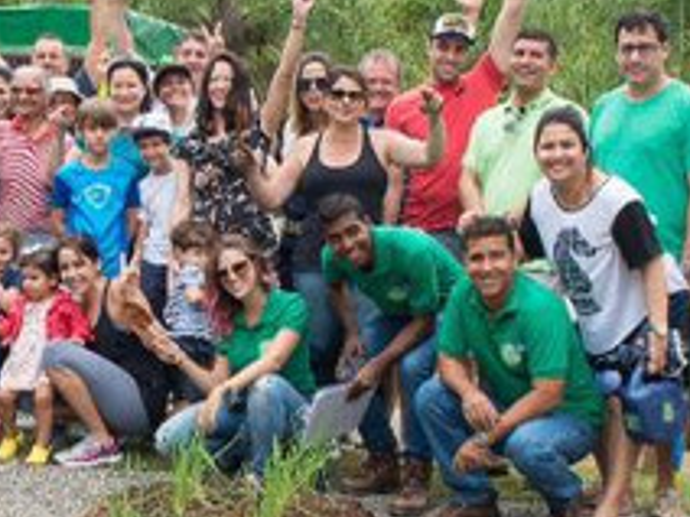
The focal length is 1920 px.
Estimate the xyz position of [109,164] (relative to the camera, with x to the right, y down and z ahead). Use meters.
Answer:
(-1.18, -0.47, 9.52)

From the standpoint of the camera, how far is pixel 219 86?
918cm

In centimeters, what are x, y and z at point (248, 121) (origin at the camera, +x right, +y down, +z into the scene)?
(-47, -67, 933)

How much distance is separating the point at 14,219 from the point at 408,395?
2.53m

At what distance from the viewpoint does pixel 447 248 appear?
8878 millimetres

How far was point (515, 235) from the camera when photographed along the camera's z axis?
8.05m

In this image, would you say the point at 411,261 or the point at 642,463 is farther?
the point at 642,463

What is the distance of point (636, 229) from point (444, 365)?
0.95 m

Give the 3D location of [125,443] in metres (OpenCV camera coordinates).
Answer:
(-1.07, 0.91, 9.32)

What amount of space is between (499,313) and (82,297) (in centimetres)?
239

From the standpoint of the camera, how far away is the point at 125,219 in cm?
955

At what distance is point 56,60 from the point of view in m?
10.7

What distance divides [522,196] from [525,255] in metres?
0.36

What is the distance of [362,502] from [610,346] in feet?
4.69

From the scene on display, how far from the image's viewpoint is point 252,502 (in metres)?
7.54

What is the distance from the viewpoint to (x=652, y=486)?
9282mm

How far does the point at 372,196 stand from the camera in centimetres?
885

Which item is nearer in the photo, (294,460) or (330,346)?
(294,460)

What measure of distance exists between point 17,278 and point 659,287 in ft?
11.4

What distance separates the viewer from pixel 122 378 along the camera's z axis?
29.7ft
